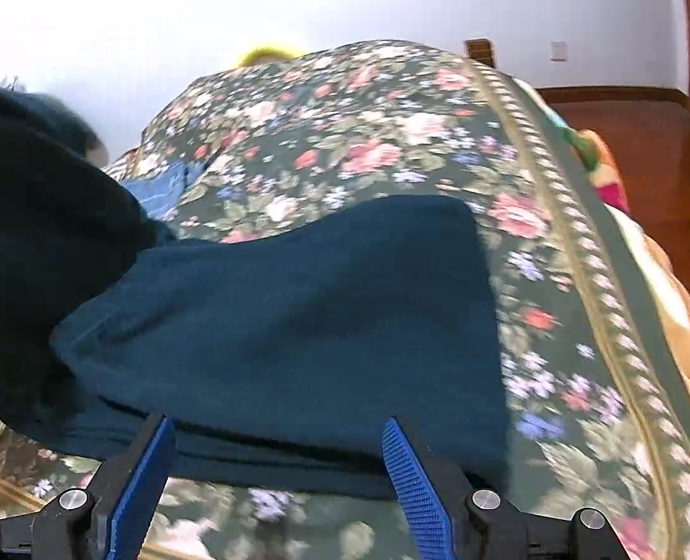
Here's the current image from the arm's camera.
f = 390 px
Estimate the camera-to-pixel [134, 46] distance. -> 123.8 cm
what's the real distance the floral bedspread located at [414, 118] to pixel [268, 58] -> 125.2 cm
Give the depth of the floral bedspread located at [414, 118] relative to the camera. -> 41.7 cm
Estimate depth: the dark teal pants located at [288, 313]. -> 22.8 cm
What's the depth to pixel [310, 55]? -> 76.3 cm
